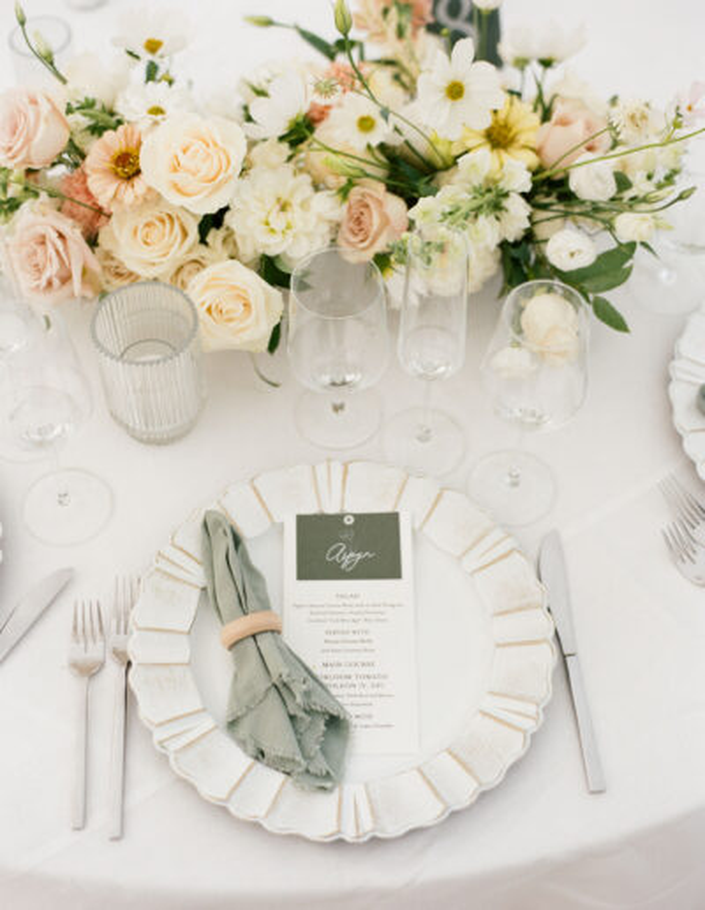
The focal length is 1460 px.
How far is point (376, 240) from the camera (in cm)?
124.5
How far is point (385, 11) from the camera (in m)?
1.377
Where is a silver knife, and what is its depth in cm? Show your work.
Pixel: (570, 653)
Edge pixels: (547, 535), (598, 792)
Apparent span = √((598 − 547)² + (792 − 535)²) = 262 px
Real span ≈ 21.0 cm
Distance from the camera = focal length × real span ÷ apparent span = 1460 × 21.0 ÷ 262 = 117.0 cm
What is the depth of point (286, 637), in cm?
114.3
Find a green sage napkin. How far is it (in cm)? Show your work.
Pixel: (270, 674)
Edge pixels: (207, 515), (319, 787)
Apparent span = √((319 − 207)² + (787 − 515)²) = 294 px
Real span ≈ 21.9 cm
Distance from the camera = focal length × real span ÷ apparent span = 1460 × 21.9 ÷ 294 = 108.8 cm
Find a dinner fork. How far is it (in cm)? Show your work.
Pixel: (120, 697)
Edge pixels: (115, 840), (124, 579)
Apparent span = √((124 − 115)² + (840 − 579)²) = 261 px
Real span ≈ 20.6 cm
Distance from the camera = focal length × real span ÷ apparent span = 1460 × 20.6 ÷ 261 = 115.2 cm
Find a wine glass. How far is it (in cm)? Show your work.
Pixel: (531, 392)
Edge pixels: (508, 524), (552, 281)
Apparent span = √((552 − 508)² + (524 − 281)²) = 247 px
Real span ≈ 19.9 cm
Distance from the camera = focal length × real span ÷ apparent span = 1460 × 19.9 ÷ 247 = 117.6 cm
